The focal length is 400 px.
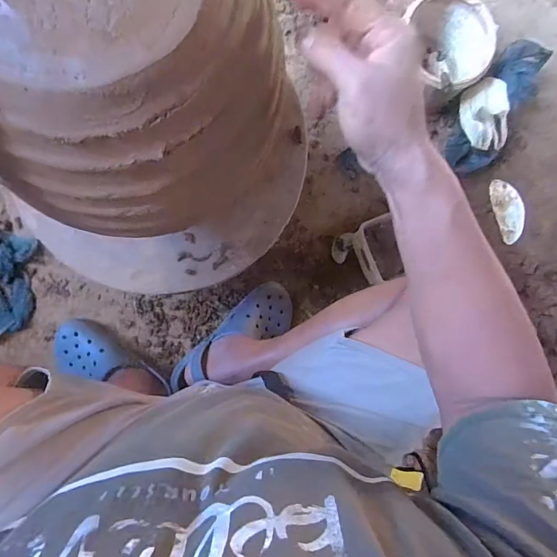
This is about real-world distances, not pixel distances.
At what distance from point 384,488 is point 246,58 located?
31.6 cm

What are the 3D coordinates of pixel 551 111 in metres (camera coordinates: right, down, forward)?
(0.600, -0.368, 0.903)

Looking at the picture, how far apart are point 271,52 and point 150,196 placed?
0.146m

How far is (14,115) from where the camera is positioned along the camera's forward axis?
0.236 m

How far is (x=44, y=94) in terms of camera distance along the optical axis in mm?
222

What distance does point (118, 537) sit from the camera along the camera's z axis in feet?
0.719

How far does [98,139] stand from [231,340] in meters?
0.482

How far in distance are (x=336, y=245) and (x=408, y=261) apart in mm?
483

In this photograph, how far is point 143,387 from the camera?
2.314 ft

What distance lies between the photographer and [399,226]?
35.4 cm

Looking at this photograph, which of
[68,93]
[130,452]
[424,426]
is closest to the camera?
[68,93]

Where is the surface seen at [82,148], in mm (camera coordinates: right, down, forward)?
(-126, -83, 253)

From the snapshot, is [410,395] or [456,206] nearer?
[456,206]

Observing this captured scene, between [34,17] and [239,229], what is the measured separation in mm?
344

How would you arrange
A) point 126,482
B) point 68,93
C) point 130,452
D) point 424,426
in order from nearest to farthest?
point 68,93, point 126,482, point 130,452, point 424,426

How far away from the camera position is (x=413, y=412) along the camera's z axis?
0.510 meters

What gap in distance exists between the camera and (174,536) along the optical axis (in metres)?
0.228

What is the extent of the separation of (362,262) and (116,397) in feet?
1.689

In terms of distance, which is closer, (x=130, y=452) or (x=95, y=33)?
(x=95, y=33)

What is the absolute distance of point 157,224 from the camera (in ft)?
1.116

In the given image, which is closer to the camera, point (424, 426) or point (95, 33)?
point (95, 33)

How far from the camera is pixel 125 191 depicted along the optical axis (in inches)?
11.61

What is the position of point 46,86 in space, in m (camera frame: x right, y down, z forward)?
(-0.130, -0.107, 0.221)
